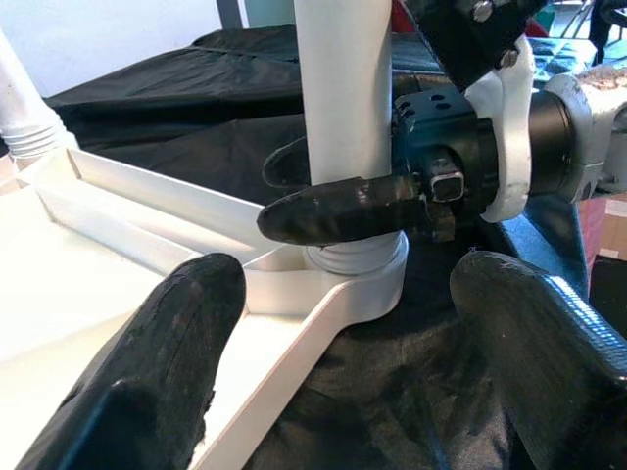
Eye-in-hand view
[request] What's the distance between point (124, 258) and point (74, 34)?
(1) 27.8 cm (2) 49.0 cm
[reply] 2
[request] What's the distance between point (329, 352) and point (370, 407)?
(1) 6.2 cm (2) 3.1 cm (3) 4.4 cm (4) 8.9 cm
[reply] 2
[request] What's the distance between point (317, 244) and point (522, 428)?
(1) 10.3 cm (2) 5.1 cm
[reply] 1
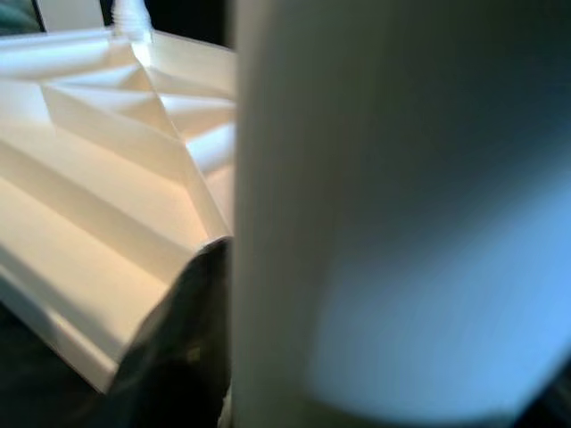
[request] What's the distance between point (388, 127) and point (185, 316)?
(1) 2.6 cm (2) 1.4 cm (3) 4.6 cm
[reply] 3
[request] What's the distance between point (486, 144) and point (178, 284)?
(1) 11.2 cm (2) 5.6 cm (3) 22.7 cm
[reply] 2
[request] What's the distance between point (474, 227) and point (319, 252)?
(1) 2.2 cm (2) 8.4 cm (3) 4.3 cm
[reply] 1
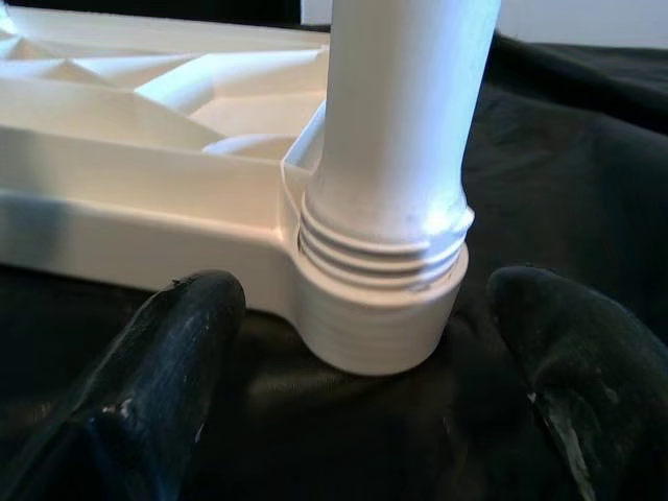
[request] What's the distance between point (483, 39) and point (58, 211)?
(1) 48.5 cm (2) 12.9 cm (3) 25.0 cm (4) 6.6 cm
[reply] 2
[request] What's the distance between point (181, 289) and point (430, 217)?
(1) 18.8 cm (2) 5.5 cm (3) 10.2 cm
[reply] 2
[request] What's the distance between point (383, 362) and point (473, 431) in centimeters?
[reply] 2.8 cm.
